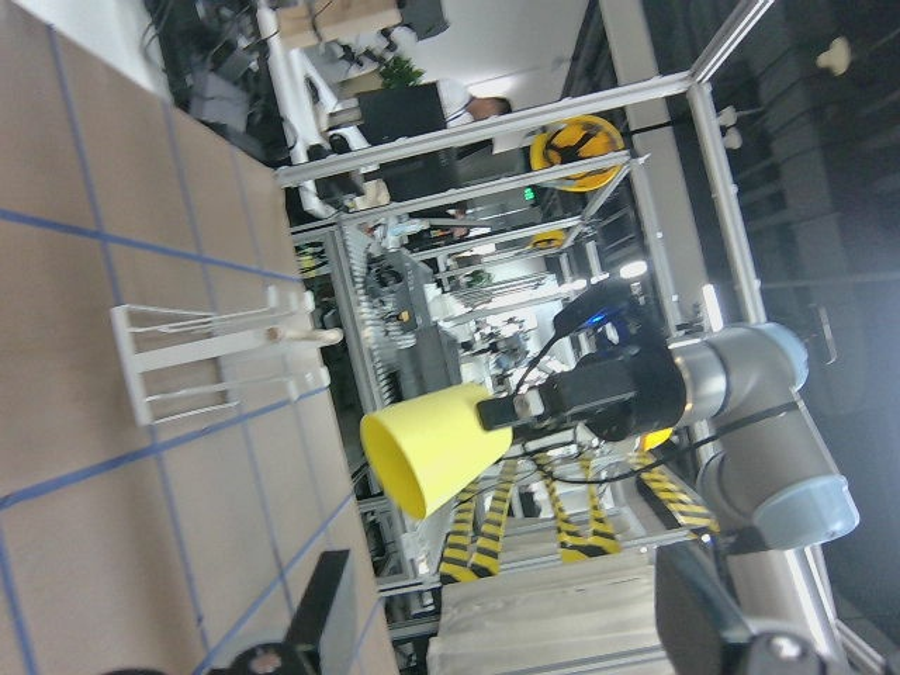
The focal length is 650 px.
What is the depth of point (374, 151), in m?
1.36
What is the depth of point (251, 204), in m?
1.22
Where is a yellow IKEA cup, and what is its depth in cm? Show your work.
Pixel: (426, 443)
Opposite edges: (412, 399), (463, 486)
Span in the image = sqrt((463 - 412)**2 + (486 - 399)**2) = 101 px
Actual span ~ 7.1 cm
Depth = focal length * actual span / span in the image = 650 * 7.1 / 101 = 45.7 cm
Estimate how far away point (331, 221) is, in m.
1.99
